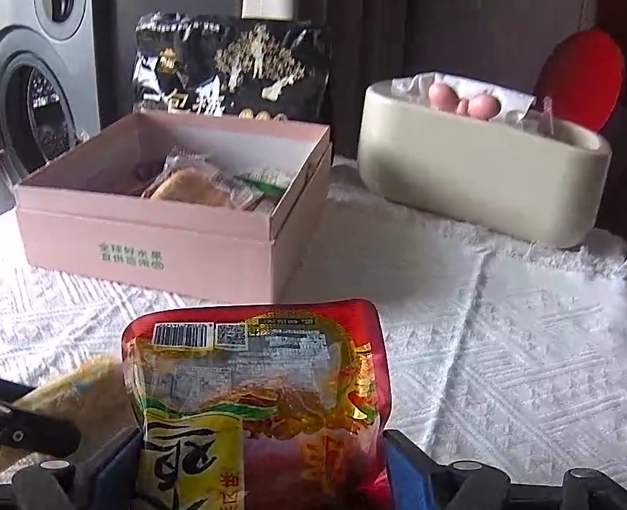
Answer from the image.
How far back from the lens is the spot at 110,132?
That's 465 mm.
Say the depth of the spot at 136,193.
The spot at 136,193 sits about 491 mm away.
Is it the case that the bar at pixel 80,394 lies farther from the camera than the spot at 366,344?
Yes
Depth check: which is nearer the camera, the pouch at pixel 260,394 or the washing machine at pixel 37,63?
The pouch is closer to the camera.
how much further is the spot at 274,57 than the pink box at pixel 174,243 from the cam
Approximately 181 mm.
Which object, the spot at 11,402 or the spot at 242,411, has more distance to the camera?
The spot at 11,402 is further away.
